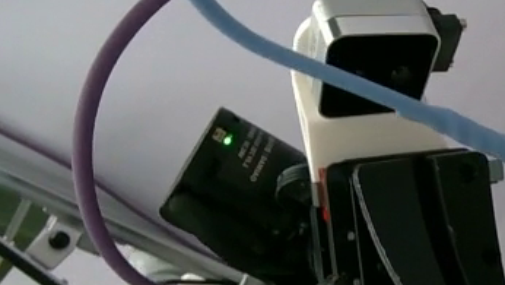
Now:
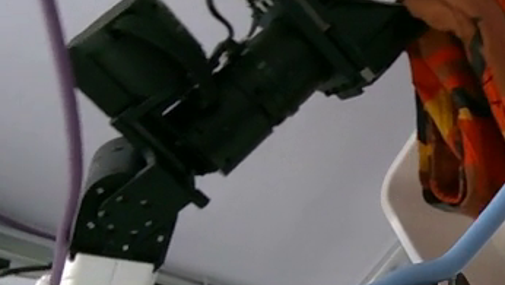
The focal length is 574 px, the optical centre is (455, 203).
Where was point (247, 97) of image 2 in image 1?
moved
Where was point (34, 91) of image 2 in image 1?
hidden
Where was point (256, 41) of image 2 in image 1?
moved
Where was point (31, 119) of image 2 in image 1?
hidden
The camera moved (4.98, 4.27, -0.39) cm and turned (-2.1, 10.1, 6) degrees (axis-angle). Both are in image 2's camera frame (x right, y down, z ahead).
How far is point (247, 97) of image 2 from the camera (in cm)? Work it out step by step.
In image 1: it moved, so can't triangulate
Depth by eye ≈ 38.6 cm
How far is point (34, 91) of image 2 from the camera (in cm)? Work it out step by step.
In image 1: hidden, so can't triangulate
Depth by eye ≈ 61.4 cm
